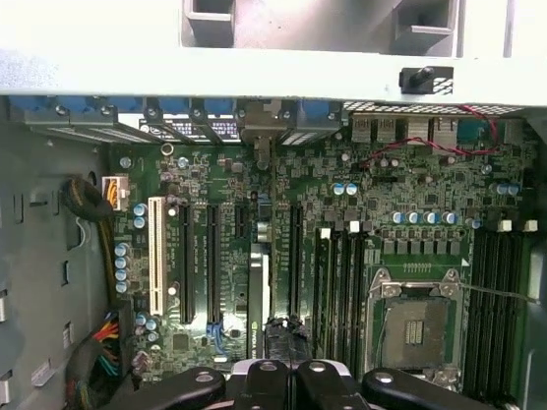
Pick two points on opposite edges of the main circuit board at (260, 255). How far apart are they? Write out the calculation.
True span ≈ 27.0 cm
Opposite edges: (116, 253), (472, 258)
Apparent span = √((472 - 116)² + (258 - 253)²) = 356 px
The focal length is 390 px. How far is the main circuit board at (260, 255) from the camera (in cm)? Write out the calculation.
Distance from the camera = focal length × true span / apparent span = 390 × 27.0 / 356 = 29.6 cm
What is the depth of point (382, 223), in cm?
29.4
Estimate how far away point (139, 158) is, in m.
0.281
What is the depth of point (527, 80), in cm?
13.8
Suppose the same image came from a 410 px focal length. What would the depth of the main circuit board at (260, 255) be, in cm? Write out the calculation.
Distance from the camera = focal length × true span / apparent span = 410 × 27.0 / 356 = 31.1 cm
